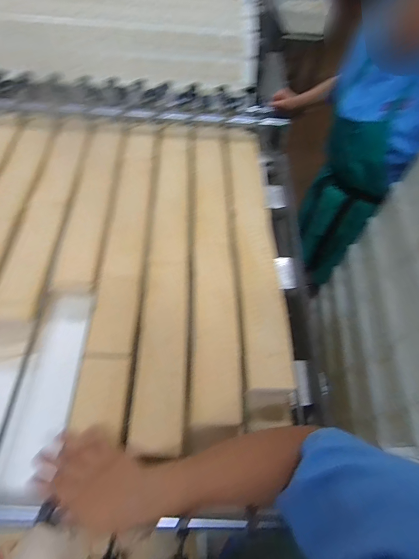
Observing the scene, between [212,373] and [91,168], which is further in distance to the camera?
[91,168]

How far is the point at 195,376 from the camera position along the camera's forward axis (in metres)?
0.51

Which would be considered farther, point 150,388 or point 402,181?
point 402,181

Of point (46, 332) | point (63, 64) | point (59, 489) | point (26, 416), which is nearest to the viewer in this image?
point (59, 489)

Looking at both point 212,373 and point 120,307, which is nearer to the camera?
point 212,373

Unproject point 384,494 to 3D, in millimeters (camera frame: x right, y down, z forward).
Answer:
(152, 187, 272)

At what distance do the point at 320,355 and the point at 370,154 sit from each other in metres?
0.74

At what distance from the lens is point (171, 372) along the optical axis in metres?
0.51

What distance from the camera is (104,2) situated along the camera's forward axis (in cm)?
129.6

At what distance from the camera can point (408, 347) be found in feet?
2.34

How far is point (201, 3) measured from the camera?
1.25 metres

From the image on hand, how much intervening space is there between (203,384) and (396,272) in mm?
598

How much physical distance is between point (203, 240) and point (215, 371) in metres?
0.27

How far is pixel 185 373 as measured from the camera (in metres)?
0.51

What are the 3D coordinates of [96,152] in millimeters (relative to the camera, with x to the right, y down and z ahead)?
(-278, -313, 768)

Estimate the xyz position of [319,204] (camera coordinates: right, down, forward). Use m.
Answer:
(0.401, -0.274, 1.137)

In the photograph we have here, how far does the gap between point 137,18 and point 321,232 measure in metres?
1.15

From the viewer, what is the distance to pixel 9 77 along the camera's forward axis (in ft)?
3.22

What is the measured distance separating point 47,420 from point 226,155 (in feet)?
2.23

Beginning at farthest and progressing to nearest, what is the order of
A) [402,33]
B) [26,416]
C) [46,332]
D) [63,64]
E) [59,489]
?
[63,64]
[402,33]
[46,332]
[26,416]
[59,489]

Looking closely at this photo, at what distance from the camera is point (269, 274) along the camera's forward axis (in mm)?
606

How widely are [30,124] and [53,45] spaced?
0.59 metres

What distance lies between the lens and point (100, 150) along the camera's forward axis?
771mm
